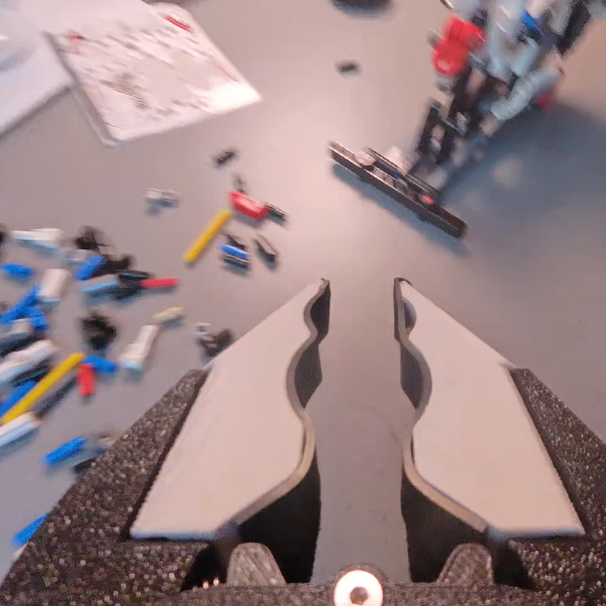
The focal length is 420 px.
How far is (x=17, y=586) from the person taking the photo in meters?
0.061

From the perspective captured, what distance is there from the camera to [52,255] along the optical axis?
0.253m

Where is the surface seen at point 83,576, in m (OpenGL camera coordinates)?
(-0.029, -0.038, -0.061)

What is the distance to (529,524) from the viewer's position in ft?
0.188

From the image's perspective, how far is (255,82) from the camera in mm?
330

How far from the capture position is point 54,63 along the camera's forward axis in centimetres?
34.1

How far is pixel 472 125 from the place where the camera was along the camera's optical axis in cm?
26.8

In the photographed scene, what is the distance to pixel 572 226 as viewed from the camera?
0.244 metres

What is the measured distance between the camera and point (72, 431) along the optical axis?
0.200 meters

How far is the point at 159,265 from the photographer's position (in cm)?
24.7
